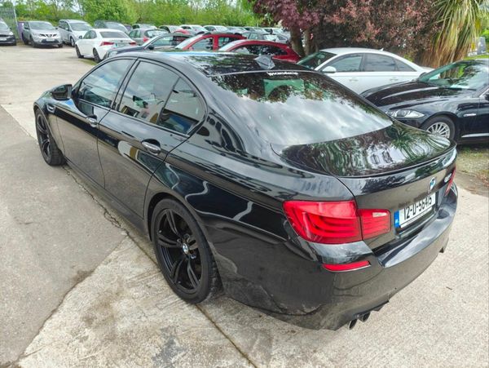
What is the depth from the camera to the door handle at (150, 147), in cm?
211.2
